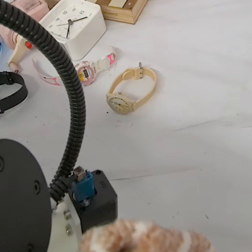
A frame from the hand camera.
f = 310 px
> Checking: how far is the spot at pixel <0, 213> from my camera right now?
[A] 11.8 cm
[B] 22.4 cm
A
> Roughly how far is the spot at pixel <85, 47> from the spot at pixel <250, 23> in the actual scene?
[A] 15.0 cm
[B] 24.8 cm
B
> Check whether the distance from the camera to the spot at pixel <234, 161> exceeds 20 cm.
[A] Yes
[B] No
A
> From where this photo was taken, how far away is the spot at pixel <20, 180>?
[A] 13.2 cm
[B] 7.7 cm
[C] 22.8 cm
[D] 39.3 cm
A
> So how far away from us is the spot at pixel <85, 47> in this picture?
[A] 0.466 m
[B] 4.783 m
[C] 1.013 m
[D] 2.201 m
A
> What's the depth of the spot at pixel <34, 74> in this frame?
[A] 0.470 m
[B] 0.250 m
A
